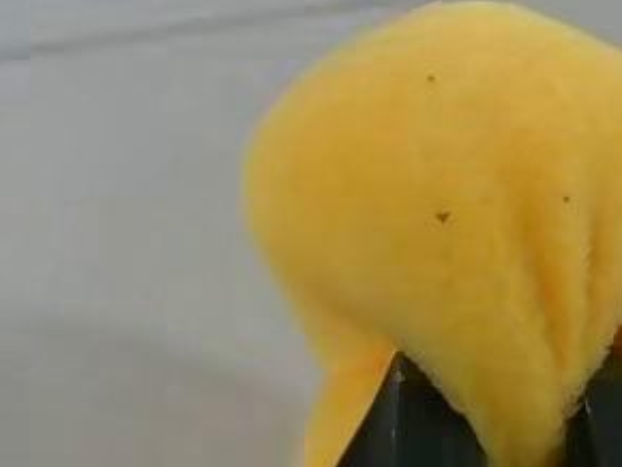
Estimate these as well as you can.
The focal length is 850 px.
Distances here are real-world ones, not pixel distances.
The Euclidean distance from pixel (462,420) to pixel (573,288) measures 0.016m.
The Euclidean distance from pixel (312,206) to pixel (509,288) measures 0.022m.
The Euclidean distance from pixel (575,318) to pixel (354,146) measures 0.026m.
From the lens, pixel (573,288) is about 0.071m away.
